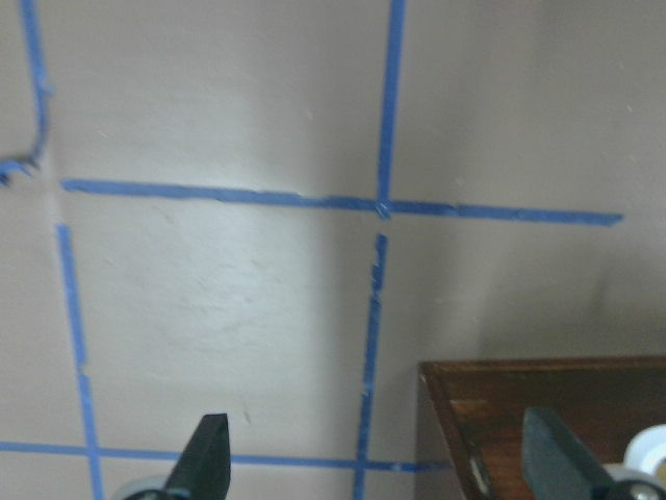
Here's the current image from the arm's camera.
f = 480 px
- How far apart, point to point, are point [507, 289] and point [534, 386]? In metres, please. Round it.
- They're about 0.08 metres apart.
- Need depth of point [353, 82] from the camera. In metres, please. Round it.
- 0.34 metres from the camera.
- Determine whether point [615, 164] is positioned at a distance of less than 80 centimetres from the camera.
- Yep.
